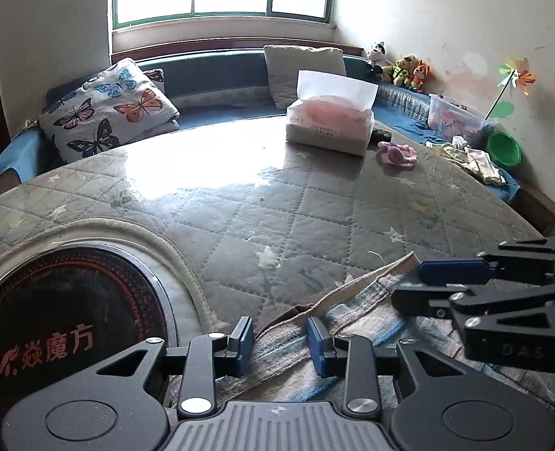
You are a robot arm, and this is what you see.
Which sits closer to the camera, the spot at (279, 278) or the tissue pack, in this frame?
spot at (279, 278)
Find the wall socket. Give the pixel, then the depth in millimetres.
not in view
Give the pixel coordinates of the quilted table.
(278, 216)
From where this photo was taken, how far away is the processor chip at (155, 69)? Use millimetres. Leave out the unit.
no processor chip in view
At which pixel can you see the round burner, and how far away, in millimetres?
(63, 323), 169 mm
